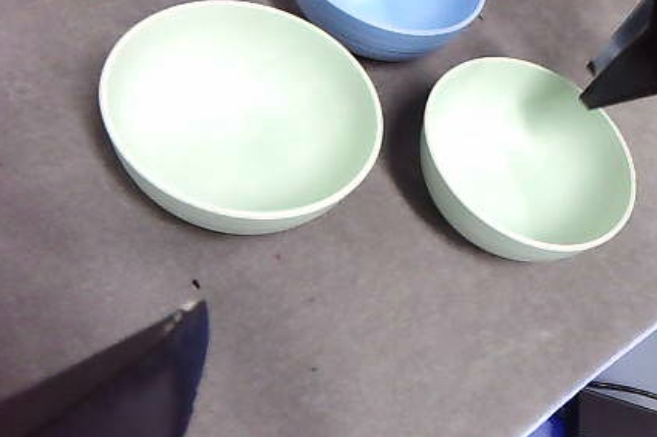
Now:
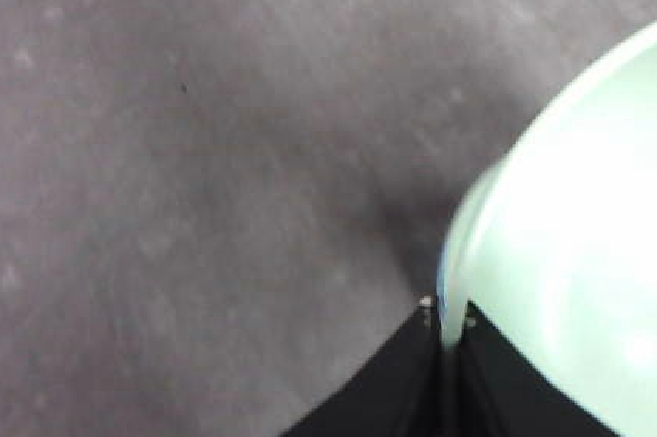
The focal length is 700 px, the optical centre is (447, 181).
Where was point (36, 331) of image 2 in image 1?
out of view
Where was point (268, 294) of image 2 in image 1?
out of view
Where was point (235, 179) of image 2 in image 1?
out of view
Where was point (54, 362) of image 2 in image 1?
out of view
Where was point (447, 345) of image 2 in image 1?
on the gripper
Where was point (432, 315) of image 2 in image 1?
on the gripper
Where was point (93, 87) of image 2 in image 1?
out of view
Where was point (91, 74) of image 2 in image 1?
out of view
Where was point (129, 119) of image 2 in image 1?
out of view
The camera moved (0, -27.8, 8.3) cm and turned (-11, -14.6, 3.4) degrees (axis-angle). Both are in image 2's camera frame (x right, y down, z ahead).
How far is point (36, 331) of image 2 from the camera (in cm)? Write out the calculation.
In image 1: out of view, so can't triangulate
Estimated depth ≈ 34.7 cm
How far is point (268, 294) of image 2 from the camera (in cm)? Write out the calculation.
In image 1: out of view, so can't triangulate
Estimated depth ≈ 36.7 cm
